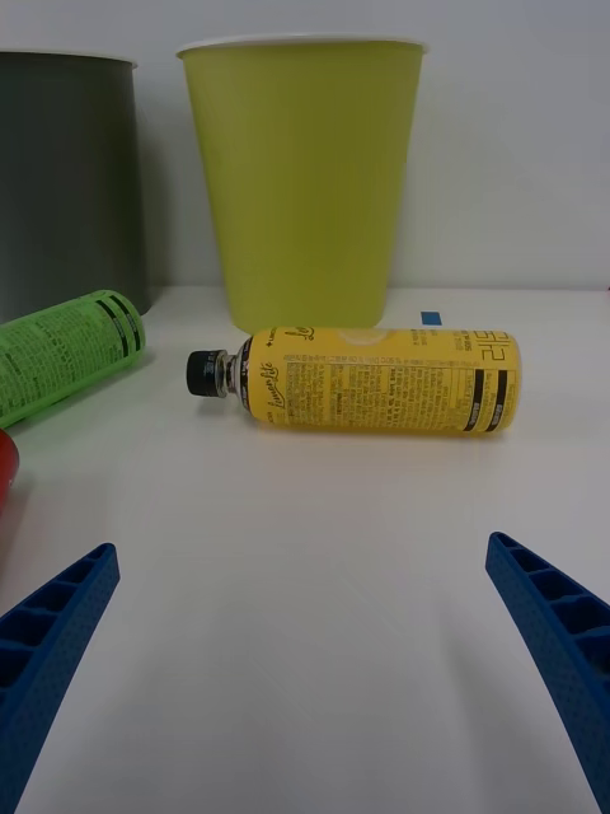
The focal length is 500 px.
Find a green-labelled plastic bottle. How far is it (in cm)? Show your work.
Pixel: (61, 346)
Opposite edges: (41, 311), (80, 392)
Apparent size = √((80 − 41)² + (392 − 311)²) = 90 px
Physical size ≈ 6.4 cm
Distance from the camera = focal length × physical size ÷ apparent size = 500 × 6.4 ÷ 90 = 35.6 cm
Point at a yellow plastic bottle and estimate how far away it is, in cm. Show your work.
Pixel: (375, 378)
Opposite edges: (187, 375), (519, 384)
Apparent size = √((519 − 187)² + (384 − 375)²) = 332 px
Physical size ≈ 20.5 cm
Distance from the camera = focal length × physical size ÷ apparent size = 500 × 20.5 ÷ 332 = 30.9 cm
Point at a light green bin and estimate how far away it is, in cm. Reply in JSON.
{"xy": [301, 178], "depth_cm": 38.4}
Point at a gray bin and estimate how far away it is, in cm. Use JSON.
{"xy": [64, 178], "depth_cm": 41.8}
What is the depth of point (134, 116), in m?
0.469
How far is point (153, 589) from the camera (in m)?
0.225
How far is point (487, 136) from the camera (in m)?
0.509
